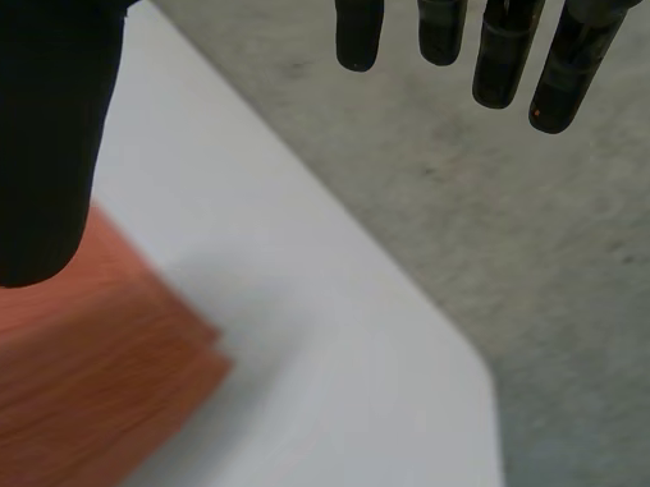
closest to lens, pixel (540, 136) or pixel (307, 244) - Pixel (307, 244)
pixel (636, 225) depth (from camera) - 55.2cm
measured depth of pixel (97, 474) - 18.6cm
camera depth of pixel (396, 367) - 42.9cm
depth reading for pixel (584, 348) - 60.5cm
camera depth of pixel (543, 440) - 65.0cm
